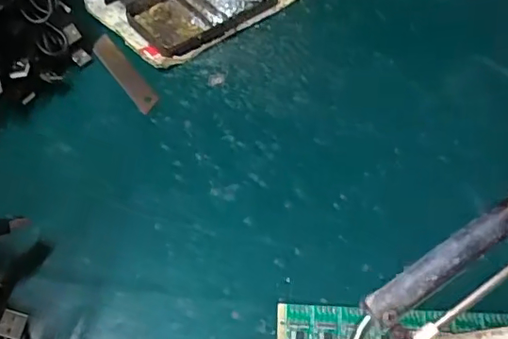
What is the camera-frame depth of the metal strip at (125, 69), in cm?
40.4
